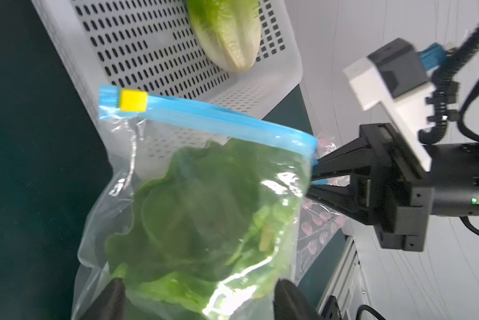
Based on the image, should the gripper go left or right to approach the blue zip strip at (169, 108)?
left

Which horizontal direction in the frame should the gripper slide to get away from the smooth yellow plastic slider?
right

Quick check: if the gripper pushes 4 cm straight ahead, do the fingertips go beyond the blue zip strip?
nope

